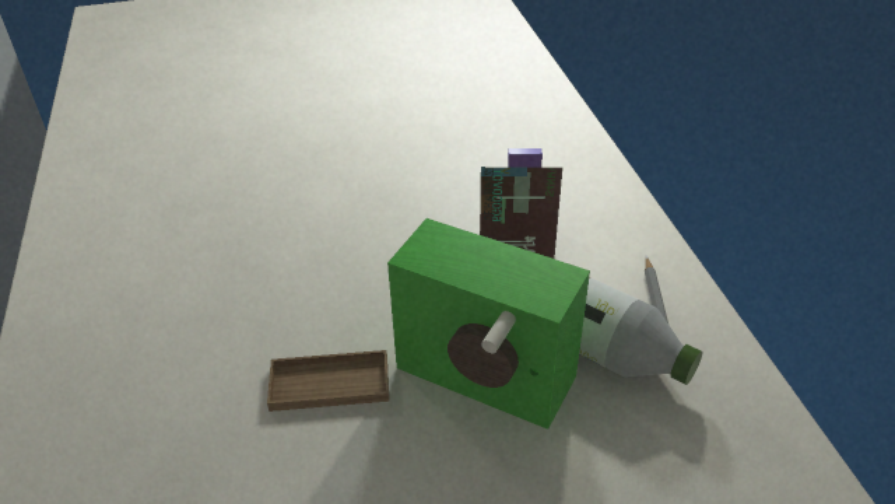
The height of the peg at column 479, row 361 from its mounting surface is 0.5 inches.
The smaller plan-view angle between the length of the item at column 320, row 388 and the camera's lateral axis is 5°.
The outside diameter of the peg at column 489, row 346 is 0.5 inches.
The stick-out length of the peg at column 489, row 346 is 1.3 inches.
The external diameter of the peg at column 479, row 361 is 2.1 inches.
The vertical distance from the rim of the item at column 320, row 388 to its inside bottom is 0.3 inches.
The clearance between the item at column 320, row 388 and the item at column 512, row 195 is 5.6 inches.
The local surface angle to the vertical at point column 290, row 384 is 90°.
